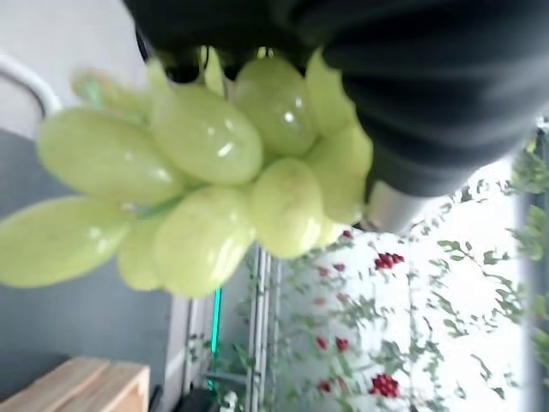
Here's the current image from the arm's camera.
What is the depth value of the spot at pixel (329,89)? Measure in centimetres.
9.0cm
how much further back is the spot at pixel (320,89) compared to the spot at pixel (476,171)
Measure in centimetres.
3.1cm
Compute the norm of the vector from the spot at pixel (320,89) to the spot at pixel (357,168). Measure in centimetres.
3.0cm
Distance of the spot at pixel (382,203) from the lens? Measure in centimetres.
8.2cm
